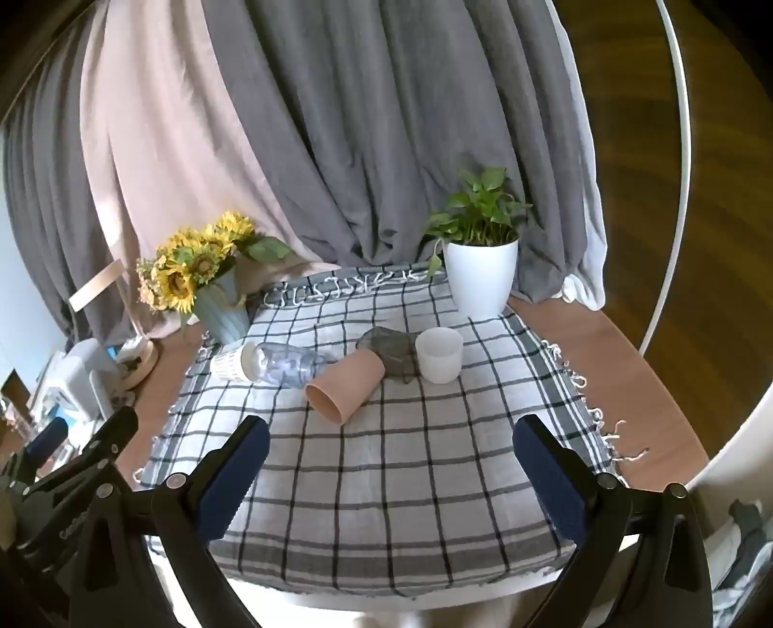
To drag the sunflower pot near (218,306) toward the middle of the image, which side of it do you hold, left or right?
Right.

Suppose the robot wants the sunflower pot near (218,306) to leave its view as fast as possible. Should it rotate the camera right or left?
Right.

